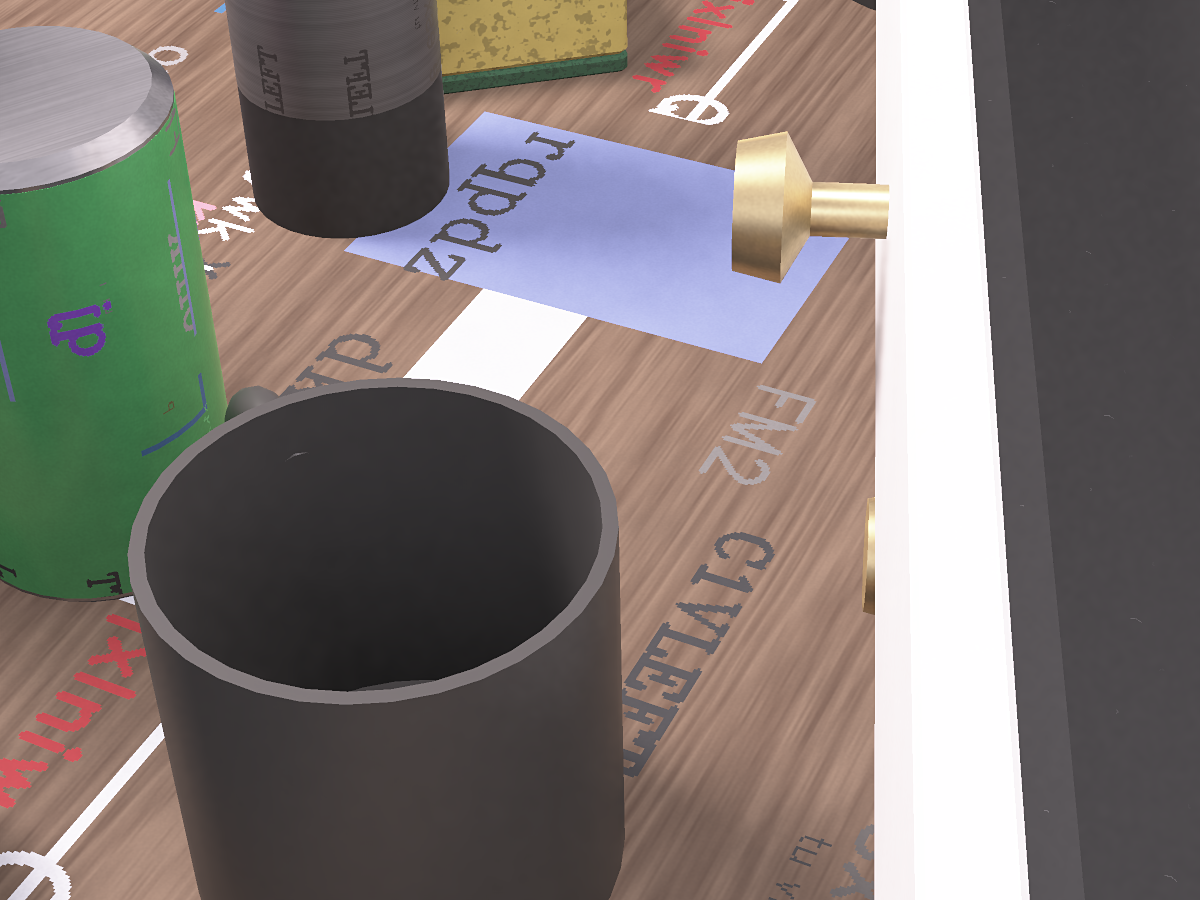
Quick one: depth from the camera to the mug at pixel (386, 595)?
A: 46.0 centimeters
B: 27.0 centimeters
A: 46.0 centimeters
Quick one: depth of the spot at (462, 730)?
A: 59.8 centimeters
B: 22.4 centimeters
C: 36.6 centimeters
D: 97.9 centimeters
C: 36.6 centimeters
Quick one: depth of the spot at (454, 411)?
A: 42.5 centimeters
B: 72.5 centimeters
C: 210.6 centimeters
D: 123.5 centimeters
A: 42.5 centimeters
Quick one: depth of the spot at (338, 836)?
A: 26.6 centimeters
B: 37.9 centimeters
B: 37.9 centimeters
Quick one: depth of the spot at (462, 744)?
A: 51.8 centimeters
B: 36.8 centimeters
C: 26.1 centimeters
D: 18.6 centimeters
B: 36.8 centimeters
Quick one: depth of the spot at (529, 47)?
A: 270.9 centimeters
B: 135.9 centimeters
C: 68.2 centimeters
C: 68.2 centimeters
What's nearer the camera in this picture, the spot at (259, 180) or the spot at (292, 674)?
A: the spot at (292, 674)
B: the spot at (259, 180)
A: the spot at (292, 674)
